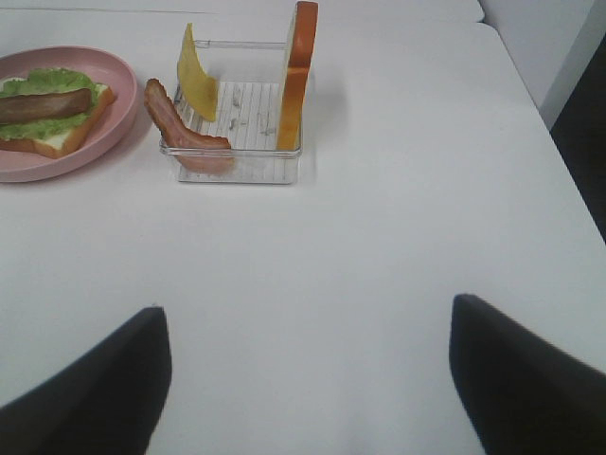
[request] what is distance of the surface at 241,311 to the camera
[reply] The camera is 38.2 cm from the surface at 241,311.
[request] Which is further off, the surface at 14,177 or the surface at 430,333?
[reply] That would be the surface at 14,177.
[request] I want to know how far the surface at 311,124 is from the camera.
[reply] Roughly 53.1 cm.
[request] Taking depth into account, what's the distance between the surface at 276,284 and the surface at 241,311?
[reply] Best guess: 3.6 cm.
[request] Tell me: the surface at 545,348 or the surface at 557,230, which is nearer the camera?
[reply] Pretty sure it's the surface at 545,348.
